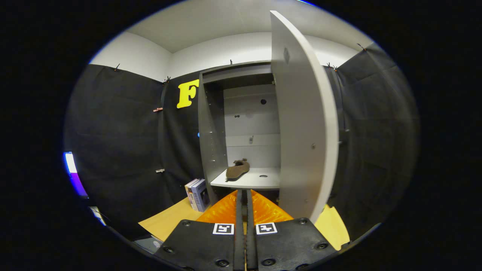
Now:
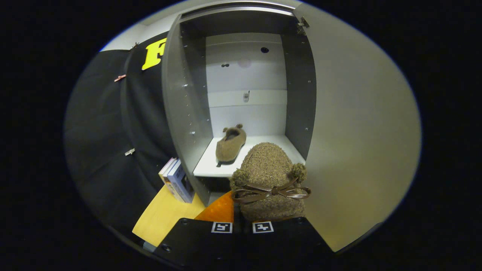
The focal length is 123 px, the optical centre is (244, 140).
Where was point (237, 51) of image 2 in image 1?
[244, 106]
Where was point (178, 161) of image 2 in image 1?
[201, 180]
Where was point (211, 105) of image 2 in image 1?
[228, 145]
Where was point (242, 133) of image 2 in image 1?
[246, 164]
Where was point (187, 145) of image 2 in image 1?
[209, 166]
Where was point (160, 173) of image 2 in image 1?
[186, 185]
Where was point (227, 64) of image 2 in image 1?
[238, 115]
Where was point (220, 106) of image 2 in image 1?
[233, 146]
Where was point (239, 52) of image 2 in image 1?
[246, 107]
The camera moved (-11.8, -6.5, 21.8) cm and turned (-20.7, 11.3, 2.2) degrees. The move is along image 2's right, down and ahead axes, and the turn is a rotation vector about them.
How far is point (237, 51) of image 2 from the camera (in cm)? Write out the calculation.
Match in image 1: (244, 106)
Lens distortion: too large to triangulate
Depth by eye ≈ 38.7 cm
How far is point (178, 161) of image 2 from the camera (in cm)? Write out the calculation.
Match in image 1: (201, 180)
Lens distortion: too large to triangulate
Depth by eye ≈ 53.9 cm
